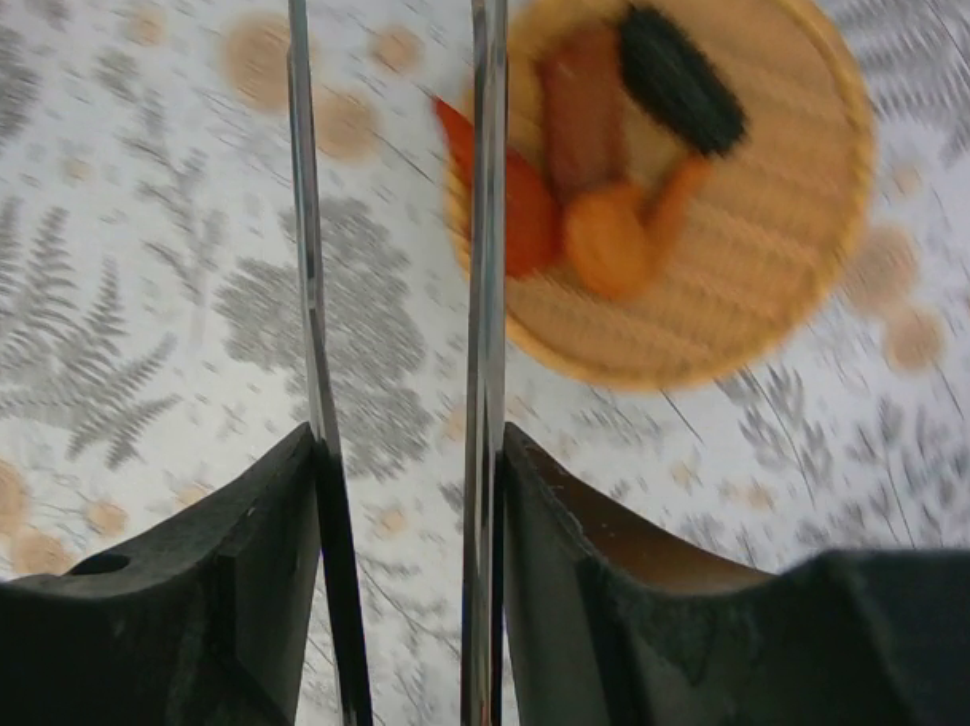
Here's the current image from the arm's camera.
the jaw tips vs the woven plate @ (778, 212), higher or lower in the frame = lower
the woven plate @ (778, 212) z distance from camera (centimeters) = 29.4
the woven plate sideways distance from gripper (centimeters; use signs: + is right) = 15.8
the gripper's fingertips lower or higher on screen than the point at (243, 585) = higher
